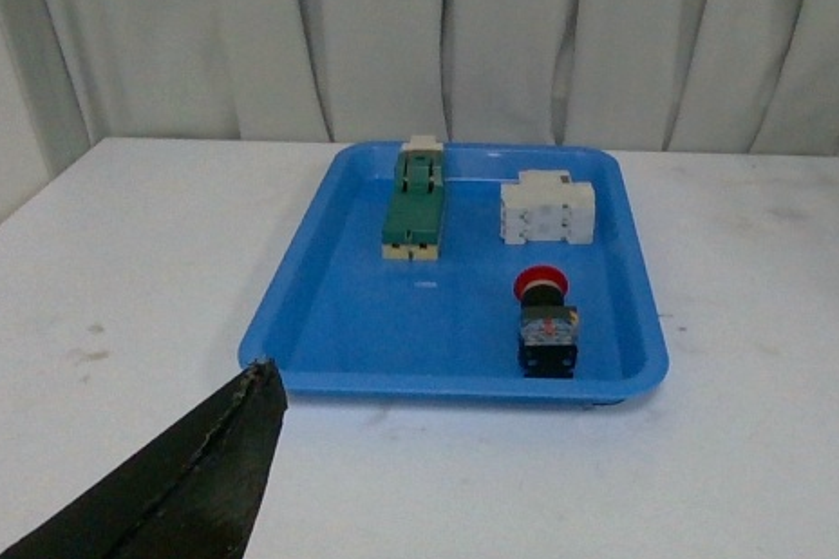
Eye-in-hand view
Would the hand remain short of the blue tray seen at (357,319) following a 0.8 metres forward move along its axis? (Y/N)
=> N.
Where does the blue tray sit laterally compared with the fingertips? (in m) Just the number. Use signs: + is right.
=> -0.109
